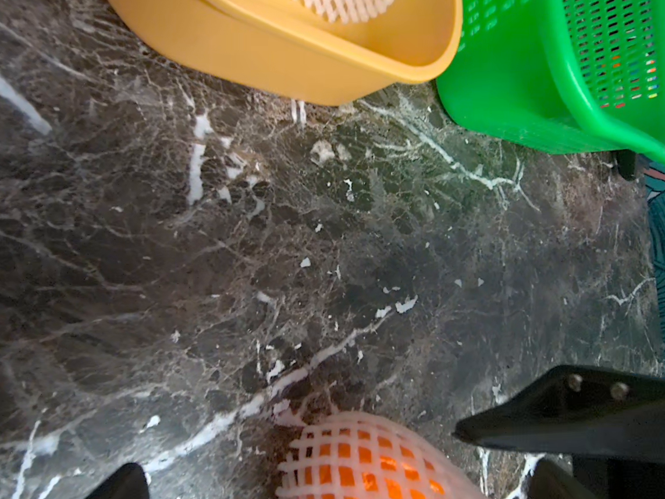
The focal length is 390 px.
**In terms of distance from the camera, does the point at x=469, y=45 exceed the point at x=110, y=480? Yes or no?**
Yes.

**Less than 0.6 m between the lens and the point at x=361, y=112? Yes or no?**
Yes.

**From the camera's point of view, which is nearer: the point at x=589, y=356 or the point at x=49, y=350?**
point at x=49, y=350

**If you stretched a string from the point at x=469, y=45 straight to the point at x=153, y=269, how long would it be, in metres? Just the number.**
0.221

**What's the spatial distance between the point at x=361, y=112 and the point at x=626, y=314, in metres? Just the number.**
0.465

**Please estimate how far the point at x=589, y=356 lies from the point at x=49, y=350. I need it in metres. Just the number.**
0.466

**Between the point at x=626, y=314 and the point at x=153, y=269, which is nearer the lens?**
point at x=153, y=269

